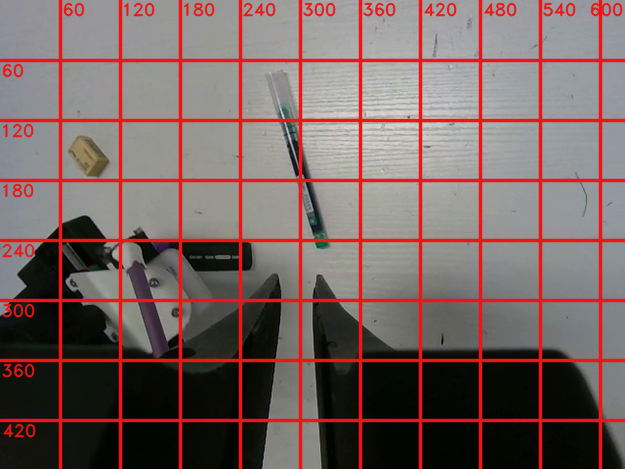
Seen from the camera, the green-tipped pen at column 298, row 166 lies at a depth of 295 mm.
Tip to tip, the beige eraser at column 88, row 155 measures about 37 mm.
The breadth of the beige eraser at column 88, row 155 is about 26 mm.
